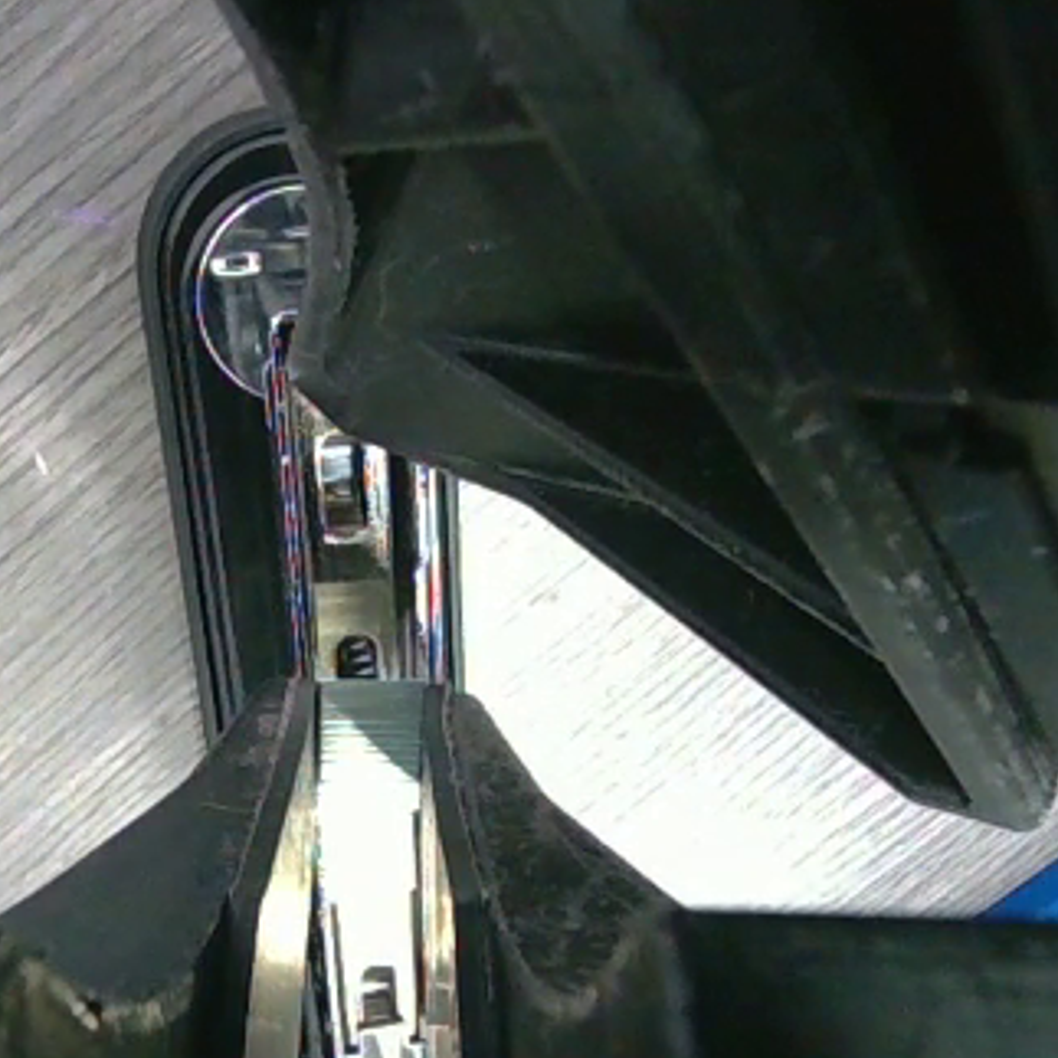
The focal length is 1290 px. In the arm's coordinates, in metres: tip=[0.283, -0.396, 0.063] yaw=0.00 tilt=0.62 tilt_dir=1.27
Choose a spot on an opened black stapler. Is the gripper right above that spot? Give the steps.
Opened black stapler: pixel (188, 427)
Going straight down, the gripper lands at: (359, 707)
Offset right in the image ≈ -0.016 m
Offset up in the image ≈ 0.026 m
Image right, in the arm's axes = (cos(yaw), sin(yaw)) = (cos(0.00), sin(0.00)) = (1.000, 0.000)
Image up, in the arm's axes = (-sin(yaw), cos(yaw)) = (0.000, 1.000)
Move = offset right * image right + offset up * image up = -0.016 * (1.000, 0.000) + 0.026 * (0.000, 1.000) = (-0.016, 0.026) m
Goal = tip + move = (0.283, -0.396) + (-0.016, 0.026) = (0.267, -0.370) m
Distance to move = sqrt((-0.016)^2 + 0.026^2) = 0.031 m
Lined up (within 0.02 m)? 0.031 >= 0.02, so no
